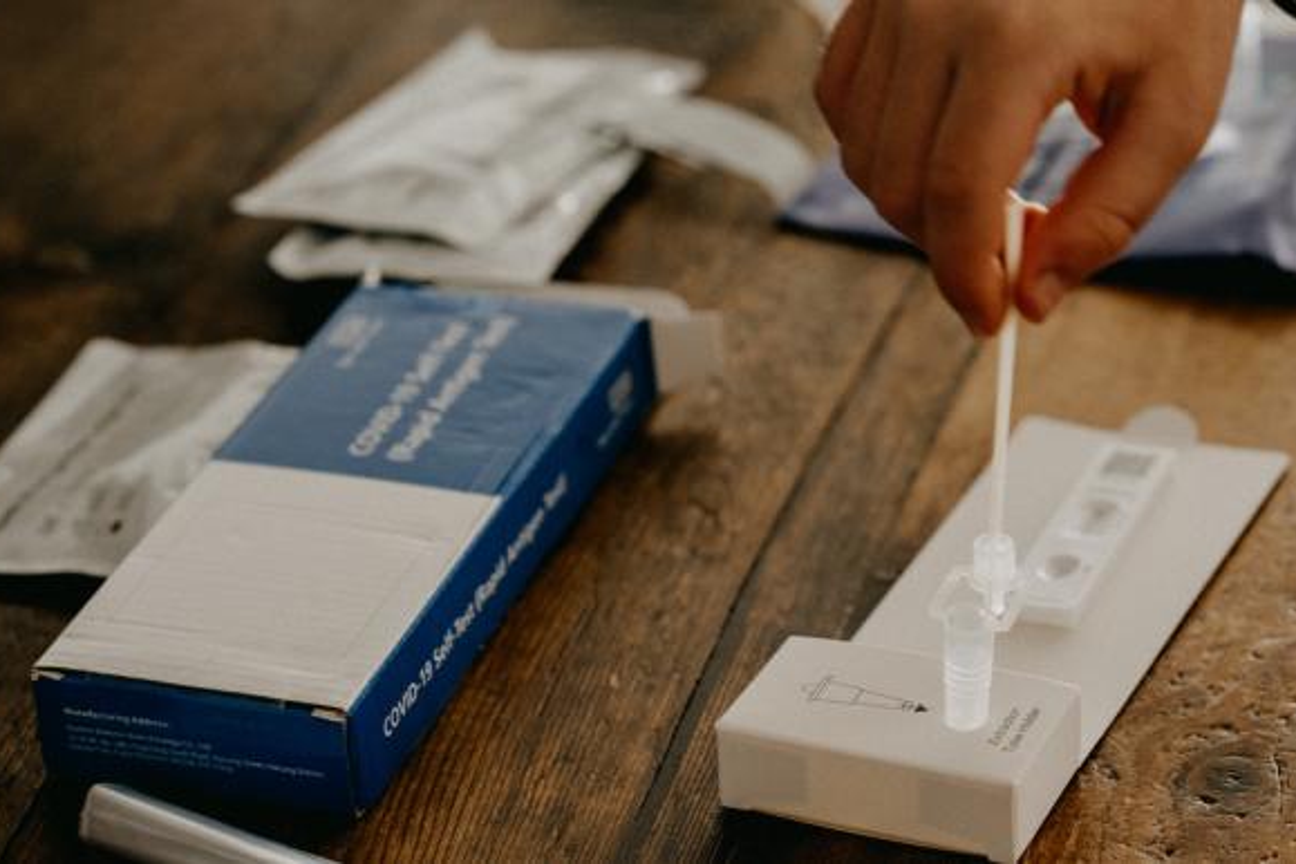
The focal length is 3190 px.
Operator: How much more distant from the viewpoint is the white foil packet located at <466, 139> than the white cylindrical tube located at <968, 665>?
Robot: 235mm
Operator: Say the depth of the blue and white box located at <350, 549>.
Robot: 624mm
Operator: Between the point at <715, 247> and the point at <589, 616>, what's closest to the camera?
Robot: the point at <589, 616>
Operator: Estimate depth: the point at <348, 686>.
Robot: 587mm
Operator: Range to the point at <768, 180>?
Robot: 820mm
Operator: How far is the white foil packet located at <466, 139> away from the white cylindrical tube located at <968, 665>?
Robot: 287mm
